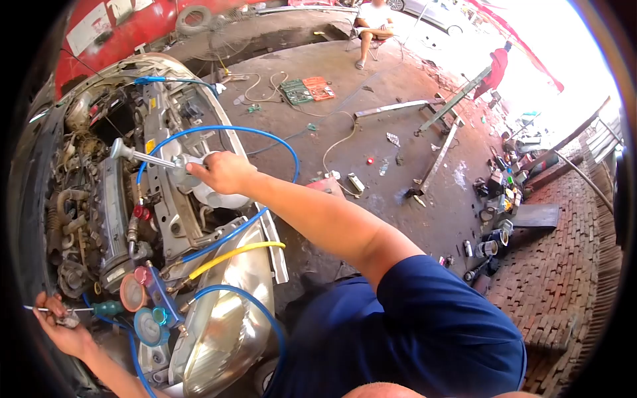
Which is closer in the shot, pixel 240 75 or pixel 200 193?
pixel 200 193

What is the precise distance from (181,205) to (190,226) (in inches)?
2.31

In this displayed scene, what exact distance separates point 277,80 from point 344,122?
3.246 ft

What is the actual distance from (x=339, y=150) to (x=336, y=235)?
1.61 m

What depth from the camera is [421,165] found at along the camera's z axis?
1.99 m

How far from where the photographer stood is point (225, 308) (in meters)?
0.35

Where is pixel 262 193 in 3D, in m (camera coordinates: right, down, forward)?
(-0.094, -0.009, 0.345)

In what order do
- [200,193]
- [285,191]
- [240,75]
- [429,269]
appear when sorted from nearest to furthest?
[429,269]
[285,191]
[200,193]
[240,75]

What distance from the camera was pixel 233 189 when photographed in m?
0.35

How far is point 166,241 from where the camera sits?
0.35 meters

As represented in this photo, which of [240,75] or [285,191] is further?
[240,75]

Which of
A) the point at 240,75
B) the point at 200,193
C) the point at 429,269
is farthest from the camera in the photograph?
the point at 240,75

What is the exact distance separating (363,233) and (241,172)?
23.6 cm

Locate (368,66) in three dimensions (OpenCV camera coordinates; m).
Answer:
(0.733, -1.896, 2.395)

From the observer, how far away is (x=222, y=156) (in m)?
0.36

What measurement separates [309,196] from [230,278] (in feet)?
1.27

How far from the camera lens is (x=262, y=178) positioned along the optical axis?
0.35 metres

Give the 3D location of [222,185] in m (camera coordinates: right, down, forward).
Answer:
(-0.177, -0.025, 0.350)

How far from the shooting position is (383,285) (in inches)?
9.87

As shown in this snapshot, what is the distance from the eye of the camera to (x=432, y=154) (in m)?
2.09

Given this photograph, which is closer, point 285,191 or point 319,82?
point 285,191

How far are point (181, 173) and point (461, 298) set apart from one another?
52.5 centimetres

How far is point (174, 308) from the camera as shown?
0.876 feet
